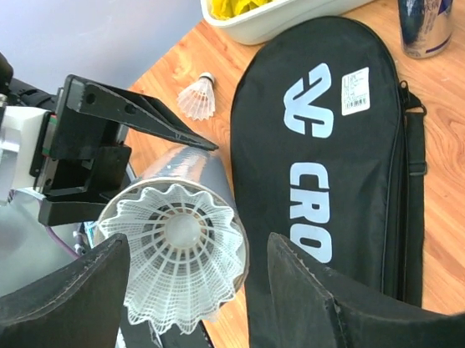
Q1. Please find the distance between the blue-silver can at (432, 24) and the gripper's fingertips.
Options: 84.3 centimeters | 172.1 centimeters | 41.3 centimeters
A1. 41.3 centimeters

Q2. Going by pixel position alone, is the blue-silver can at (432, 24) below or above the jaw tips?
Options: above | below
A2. above

